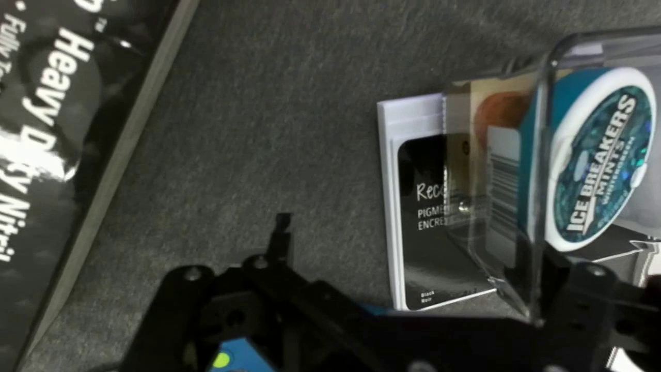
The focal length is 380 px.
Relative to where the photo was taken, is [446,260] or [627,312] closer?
[627,312]

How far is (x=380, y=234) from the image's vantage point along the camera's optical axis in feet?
0.717

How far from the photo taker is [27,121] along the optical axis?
0.112 metres

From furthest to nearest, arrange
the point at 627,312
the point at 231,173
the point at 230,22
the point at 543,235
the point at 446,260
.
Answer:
the point at 446,260 > the point at 231,173 > the point at 230,22 > the point at 543,235 > the point at 627,312

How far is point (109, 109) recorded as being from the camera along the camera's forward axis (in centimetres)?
11.8

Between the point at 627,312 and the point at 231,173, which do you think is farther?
the point at 231,173

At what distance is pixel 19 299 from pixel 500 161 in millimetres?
185

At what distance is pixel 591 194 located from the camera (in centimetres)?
16.3

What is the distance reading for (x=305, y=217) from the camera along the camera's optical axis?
20.4cm

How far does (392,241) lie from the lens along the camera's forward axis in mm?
213

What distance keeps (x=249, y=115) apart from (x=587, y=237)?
16.3 centimetres

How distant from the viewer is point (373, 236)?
218 millimetres

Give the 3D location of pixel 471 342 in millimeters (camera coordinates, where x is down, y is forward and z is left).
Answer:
(35, 87, -32)

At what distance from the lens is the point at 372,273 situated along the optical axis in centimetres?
22.5

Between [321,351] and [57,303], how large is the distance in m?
0.127

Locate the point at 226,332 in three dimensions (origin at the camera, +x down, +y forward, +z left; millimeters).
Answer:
(43, 113, 31)

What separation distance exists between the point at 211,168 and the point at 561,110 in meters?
0.156

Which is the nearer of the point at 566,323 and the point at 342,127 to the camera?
the point at 566,323

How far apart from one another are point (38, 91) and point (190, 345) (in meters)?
0.088

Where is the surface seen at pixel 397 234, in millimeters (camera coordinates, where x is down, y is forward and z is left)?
(26, 212, -37)

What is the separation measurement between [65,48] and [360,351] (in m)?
0.115

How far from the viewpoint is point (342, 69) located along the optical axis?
0.185 m

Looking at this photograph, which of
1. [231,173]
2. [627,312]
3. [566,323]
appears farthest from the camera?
[231,173]
